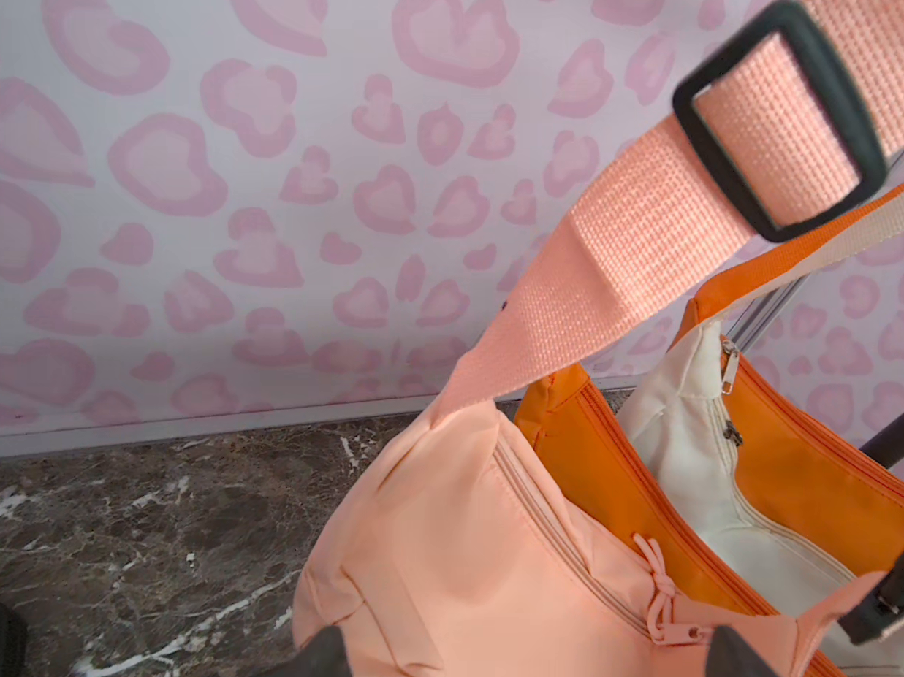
If the black buckle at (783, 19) were pushed to the right in the image, would it end up nearer the photo's centre? Answer: No
Is the black buckle most distant from the right or left edge of the photo? Answer: Left
